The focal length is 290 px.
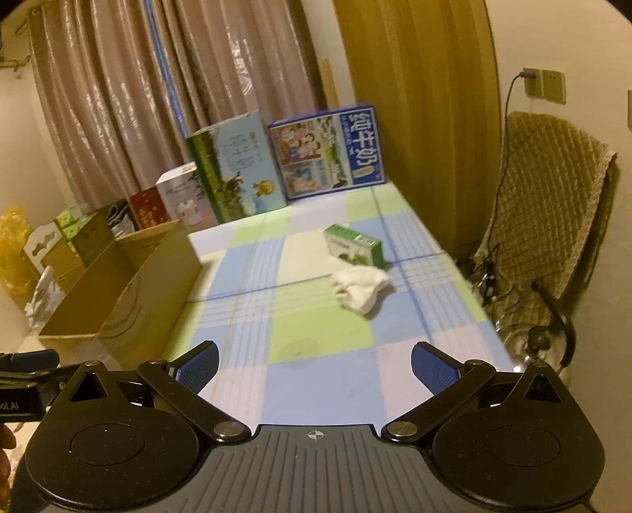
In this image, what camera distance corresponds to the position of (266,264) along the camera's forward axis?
605mm

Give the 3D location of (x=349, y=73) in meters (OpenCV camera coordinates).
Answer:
(0.096, -0.568, 0.701)

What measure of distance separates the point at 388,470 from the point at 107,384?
0.074 m

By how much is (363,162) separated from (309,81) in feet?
3.177

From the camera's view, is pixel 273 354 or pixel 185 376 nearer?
pixel 185 376

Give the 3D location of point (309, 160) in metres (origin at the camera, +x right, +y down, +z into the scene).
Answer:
(-0.018, -0.304, 0.764)

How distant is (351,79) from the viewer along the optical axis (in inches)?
27.98

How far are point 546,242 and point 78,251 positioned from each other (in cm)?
179.6

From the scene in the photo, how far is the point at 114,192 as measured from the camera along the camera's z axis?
163.1cm

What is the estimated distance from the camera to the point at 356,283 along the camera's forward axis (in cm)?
42.9

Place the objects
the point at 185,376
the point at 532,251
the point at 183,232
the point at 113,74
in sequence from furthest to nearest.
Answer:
the point at 113,74 → the point at 532,251 → the point at 183,232 → the point at 185,376

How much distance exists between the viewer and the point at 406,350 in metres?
0.364

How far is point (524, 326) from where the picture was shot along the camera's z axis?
48.9 centimetres

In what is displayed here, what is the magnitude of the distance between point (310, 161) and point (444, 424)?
78.6 centimetres

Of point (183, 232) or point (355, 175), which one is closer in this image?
point (183, 232)

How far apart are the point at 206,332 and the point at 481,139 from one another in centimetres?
100.0

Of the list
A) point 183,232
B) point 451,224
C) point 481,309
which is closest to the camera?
point 481,309

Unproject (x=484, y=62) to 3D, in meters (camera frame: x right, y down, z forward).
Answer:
(0.547, -0.680, 0.652)

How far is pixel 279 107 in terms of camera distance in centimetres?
146.7

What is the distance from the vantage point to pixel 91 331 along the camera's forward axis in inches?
19.24

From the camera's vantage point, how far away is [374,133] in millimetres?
706

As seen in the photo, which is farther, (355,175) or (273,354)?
(355,175)

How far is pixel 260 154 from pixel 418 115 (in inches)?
19.45
